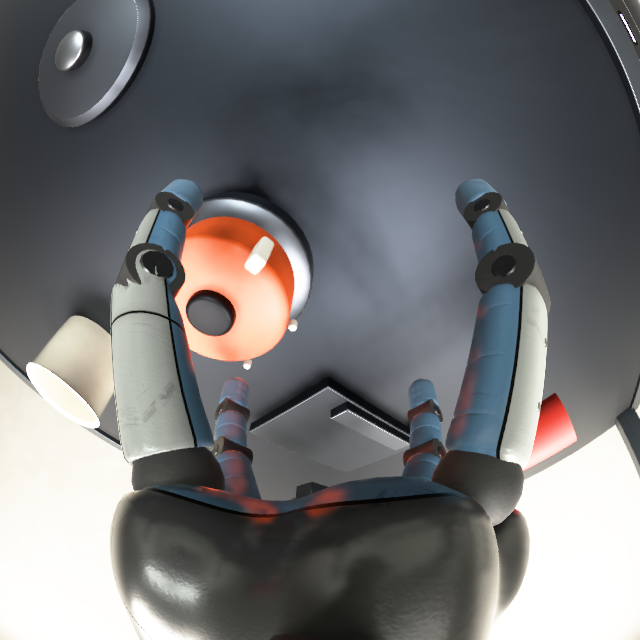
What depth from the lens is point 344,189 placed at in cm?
16.9

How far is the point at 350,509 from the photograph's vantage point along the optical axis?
26 millimetres

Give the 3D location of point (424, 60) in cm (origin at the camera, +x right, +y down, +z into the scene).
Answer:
(6.4, -15.8, 11.0)

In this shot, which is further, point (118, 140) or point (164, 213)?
point (118, 140)

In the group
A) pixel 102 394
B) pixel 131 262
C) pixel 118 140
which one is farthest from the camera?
pixel 102 394

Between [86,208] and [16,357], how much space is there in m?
0.471

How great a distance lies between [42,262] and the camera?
0.652ft

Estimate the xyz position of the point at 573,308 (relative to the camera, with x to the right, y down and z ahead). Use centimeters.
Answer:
(27.4, -1.2, 21.5)

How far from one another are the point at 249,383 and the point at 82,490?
2875 millimetres

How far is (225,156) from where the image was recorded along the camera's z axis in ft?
0.509

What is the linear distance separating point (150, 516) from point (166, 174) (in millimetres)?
205

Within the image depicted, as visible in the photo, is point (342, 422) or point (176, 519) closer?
point (176, 519)

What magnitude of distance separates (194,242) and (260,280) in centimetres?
4.3

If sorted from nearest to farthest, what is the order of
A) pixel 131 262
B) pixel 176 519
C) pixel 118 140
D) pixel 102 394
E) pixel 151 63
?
1. pixel 176 519
2. pixel 131 262
3. pixel 151 63
4. pixel 118 140
5. pixel 102 394

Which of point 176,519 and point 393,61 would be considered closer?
point 176,519

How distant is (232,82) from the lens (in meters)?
0.124

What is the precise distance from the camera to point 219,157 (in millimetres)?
155

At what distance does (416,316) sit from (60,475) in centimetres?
308.5

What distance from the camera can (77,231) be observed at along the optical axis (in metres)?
0.181

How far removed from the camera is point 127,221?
0.180 metres

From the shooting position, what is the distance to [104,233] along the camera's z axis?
0.185 m

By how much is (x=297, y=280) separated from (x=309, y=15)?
0.595ft

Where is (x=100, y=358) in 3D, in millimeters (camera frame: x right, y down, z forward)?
(-240, 42, 239)
